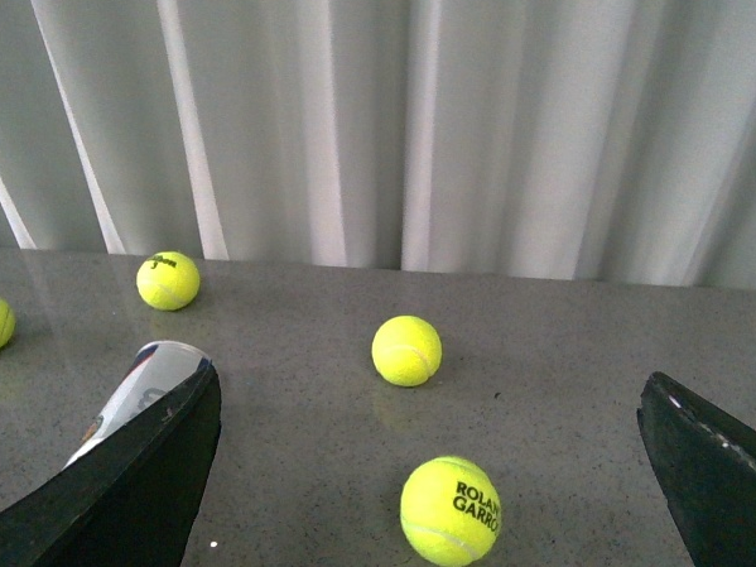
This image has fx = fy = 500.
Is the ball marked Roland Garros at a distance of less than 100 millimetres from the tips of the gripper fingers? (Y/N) N
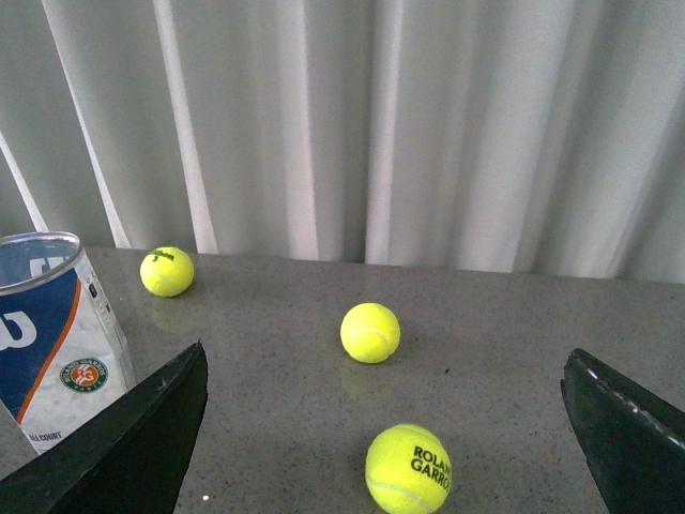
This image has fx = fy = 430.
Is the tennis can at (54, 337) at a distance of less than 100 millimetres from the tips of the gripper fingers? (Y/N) N
